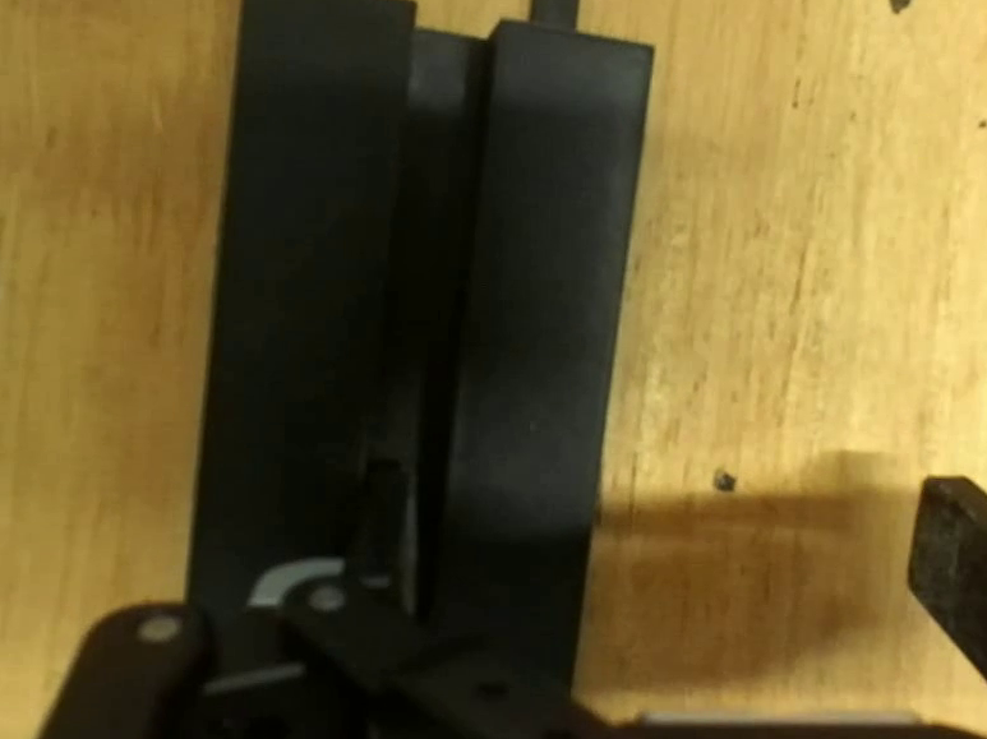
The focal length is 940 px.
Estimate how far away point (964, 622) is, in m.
0.14
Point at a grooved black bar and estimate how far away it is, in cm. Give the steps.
Location: (566, 111)
Edge pixels: (459, 341), (611, 359)
Apparent span = sqrt((611 - 459)^2 + (359 - 341)^2) = 153 px
True span: about 2.6 cm
Distance = focal length * true span / apparent span = 940 * 2.6 / 153 = 16.0 cm
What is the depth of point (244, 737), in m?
0.11
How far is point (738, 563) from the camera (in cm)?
17.6
